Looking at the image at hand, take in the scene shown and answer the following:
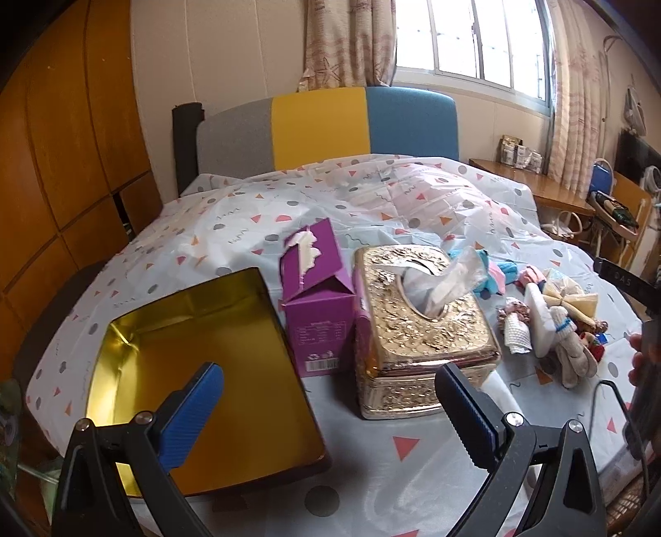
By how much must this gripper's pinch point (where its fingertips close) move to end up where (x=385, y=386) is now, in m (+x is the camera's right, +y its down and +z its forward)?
(0.044, 0.040, 0.050)

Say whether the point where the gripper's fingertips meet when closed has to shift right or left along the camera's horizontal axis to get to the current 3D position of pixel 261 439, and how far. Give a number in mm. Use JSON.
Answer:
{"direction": "left", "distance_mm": 67}

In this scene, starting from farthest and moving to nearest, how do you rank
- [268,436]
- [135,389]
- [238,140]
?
1. [238,140]
2. [135,389]
3. [268,436]

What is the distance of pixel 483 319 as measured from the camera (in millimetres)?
192

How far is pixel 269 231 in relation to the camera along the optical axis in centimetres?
54.1

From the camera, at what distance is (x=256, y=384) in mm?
267

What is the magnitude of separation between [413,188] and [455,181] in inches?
5.81

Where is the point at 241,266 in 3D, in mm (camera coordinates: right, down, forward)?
(-160, -41, 447)

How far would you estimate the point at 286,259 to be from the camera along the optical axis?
0.781ft

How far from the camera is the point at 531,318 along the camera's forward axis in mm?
265

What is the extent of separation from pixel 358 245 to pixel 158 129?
4.739 feet

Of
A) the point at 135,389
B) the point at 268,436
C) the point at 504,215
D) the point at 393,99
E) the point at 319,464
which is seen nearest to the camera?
the point at 319,464

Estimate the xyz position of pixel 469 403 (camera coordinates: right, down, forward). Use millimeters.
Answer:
(49, 41, 73)

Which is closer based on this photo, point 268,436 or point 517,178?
point 268,436

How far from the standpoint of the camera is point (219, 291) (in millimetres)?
357

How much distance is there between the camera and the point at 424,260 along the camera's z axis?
25.8 centimetres

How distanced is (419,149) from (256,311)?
0.884 meters

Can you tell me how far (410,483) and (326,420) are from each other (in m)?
0.107

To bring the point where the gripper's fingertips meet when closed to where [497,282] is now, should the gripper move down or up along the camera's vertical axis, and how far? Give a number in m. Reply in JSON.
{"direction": "up", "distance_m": 0.045}

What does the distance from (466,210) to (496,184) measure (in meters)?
0.372

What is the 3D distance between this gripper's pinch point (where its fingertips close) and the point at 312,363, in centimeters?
13.4

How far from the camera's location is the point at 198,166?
3.171 feet

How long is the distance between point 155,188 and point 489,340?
1.723m

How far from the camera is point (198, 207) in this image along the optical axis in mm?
731

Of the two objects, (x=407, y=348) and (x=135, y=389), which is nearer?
(x=407, y=348)

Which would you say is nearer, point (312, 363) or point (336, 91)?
point (312, 363)

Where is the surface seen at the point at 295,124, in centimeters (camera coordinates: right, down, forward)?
(-12.9, -64.4, 84.5)
